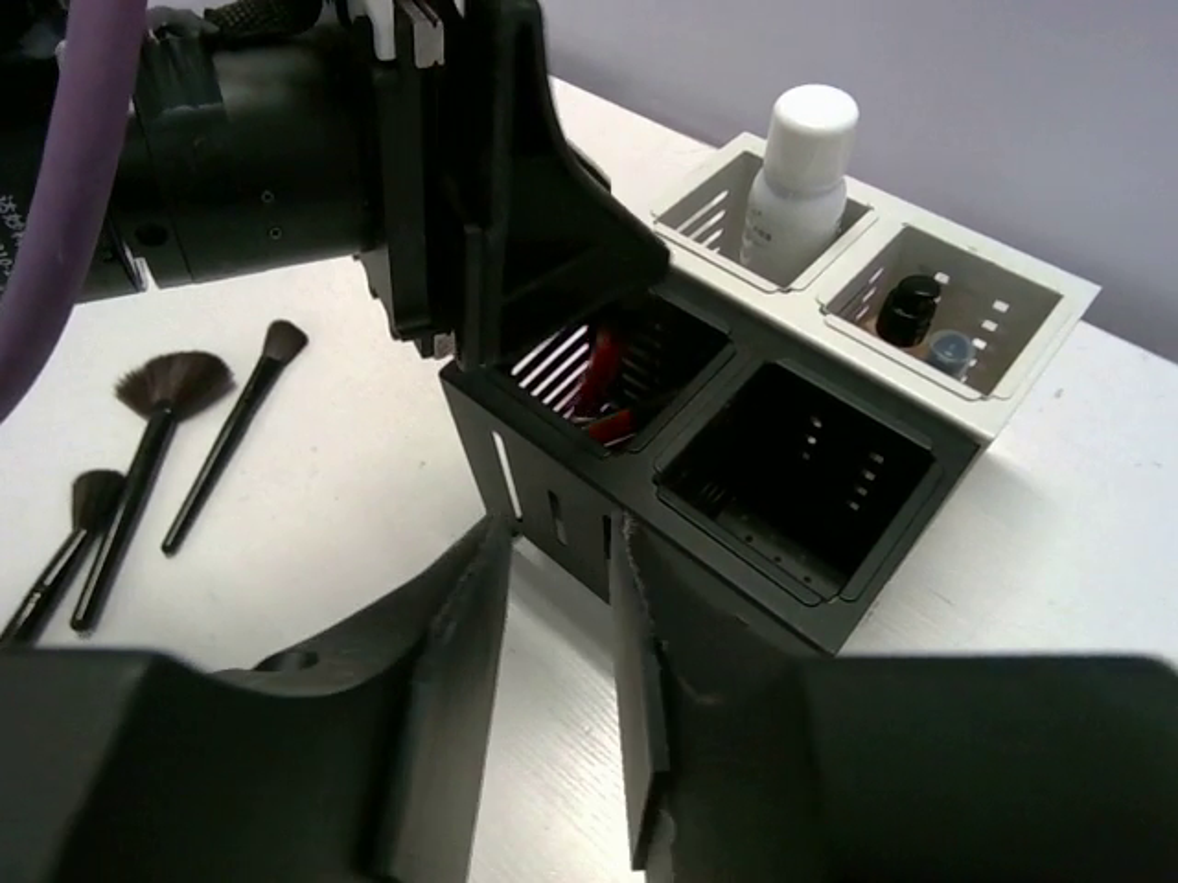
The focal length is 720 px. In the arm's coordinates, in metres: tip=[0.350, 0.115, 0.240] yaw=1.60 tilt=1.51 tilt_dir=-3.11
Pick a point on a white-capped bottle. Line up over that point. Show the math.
White-capped bottle: at (799, 188)
Where the gripper would land: (599, 772)
Offset right in the image: about 0.094 m
Offset up in the image: about 0.203 m
Image right, in the arm's axes = (cos(yaw), sin(yaw)) = (cos(1.60), sin(1.60)) = (-0.029, 1.000)
Image up, in the arm's axes = (-sin(yaw), cos(yaw)) = (-1.000, -0.029)
Move = offset right * image right + offset up * image up = 0.094 * (-0.029, 1.000) + 0.203 * (-1.000, -0.029) = (-0.206, 0.088) m
New position = tip + move = (0.350, 0.115) + (-0.206, 0.088) = (0.144, 0.203) m
Distance to move = sqrt((-0.206)^2 + 0.088^2) = 0.224 m
Lined up before the move (within 0.02 m)? 0.224 >= 0.02, so no
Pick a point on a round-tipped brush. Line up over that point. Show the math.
Round-tipped brush: at (284, 344)
Where the gripper would land: (599, 772)
Offset right in the image: about -0.210 m
Offset up in the image: about 0.265 m
Image right, in the arm's axes = (cos(yaw), sin(yaw)) = (cos(1.60), sin(1.60)) = (-0.029, 1.000)
Image up, in the arm's axes = (-sin(yaw), cos(yaw)) = (-1.000, -0.029)
Move = offset right * image right + offset up * image up = -0.210 * (-0.029, 1.000) + 0.265 * (-1.000, -0.029) = (-0.259, -0.218) m
New position = tip + move = (0.350, 0.115) + (-0.259, -0.218) = (0.091, -0.103) m
Distance to move = sqrt((-0.259)^2 + (-0.218)^2) = 0.339 m
Lined up before the move (within 0.02 m)? 0.339 >= 0.02, so no
